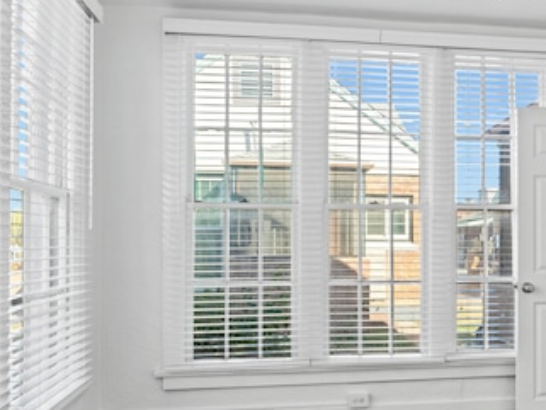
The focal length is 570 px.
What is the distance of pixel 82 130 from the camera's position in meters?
3.33

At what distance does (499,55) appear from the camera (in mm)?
3776

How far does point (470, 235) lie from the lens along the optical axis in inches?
148

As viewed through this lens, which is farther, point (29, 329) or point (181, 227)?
point (181, 227)

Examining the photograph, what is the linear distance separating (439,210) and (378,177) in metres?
0.46

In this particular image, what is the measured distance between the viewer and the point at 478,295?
12.2 ft

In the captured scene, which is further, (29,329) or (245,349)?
(245,349)

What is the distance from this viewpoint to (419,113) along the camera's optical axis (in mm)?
3757

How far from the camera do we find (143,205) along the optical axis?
3682mm

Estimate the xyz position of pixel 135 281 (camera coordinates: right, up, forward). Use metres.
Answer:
(-0.84, -0.48, 3.65)

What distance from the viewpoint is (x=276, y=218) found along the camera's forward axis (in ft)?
12.1

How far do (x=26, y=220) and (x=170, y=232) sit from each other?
1090mm

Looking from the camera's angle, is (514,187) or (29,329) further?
(514,187)

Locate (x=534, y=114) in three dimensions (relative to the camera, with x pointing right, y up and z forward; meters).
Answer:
(1.70, 0.59, 3.59)

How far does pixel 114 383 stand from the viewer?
142 inches

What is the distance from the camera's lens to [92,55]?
11.5 feet

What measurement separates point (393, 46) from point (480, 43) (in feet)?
1.89

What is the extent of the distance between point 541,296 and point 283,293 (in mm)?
1682

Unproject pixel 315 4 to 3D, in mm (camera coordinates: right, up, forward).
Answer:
(272, 1218, 3582)

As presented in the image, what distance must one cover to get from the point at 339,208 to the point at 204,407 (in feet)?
4.98

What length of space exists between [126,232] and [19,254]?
3.66 feet
